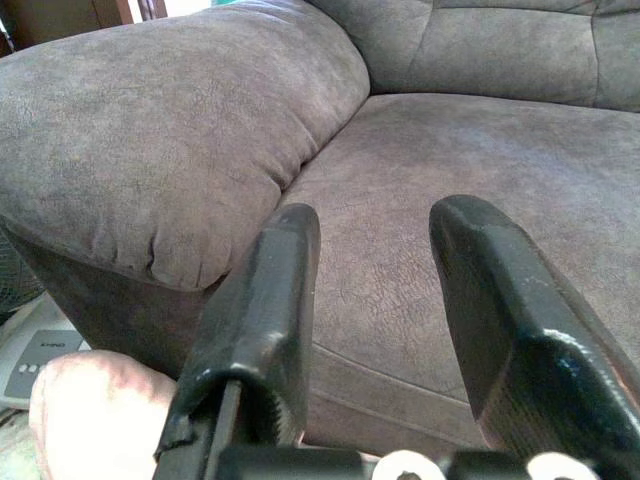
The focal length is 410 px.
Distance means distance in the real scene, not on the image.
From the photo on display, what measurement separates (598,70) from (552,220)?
38.7 cm

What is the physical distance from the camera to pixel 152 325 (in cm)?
39.5

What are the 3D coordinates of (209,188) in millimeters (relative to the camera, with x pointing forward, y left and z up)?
(302, 83, 31)

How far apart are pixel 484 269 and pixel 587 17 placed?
0.688 metres

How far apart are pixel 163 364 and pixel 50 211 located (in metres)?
0.230

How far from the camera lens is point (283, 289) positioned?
0.062 meters

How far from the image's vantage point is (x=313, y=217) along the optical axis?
9.1cm

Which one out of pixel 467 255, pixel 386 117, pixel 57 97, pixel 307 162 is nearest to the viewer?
pixel 467 255

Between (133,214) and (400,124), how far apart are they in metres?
0.349

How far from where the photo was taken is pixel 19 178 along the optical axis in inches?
10.45

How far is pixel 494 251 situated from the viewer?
6.7cm

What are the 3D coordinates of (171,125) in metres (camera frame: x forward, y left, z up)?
(0.303, 0.112, 0.078)

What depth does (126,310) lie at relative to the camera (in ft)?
1.303

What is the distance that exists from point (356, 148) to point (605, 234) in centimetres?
25.3

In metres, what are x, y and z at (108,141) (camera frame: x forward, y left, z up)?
(0.276, 0.145, 0.060)

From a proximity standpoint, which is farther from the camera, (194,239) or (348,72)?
(348,72)

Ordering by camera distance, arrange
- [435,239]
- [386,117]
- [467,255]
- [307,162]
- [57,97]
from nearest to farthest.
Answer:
[467,255] → [435,239] → [57,97] → [307,162] → [386,117]

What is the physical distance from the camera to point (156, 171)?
28.0cm

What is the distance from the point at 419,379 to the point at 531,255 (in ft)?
0.839

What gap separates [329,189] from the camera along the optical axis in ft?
1.303

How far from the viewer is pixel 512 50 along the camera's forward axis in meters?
0.590

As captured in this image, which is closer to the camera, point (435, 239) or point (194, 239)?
point (435, 239)

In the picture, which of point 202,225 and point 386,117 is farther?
point 386,117
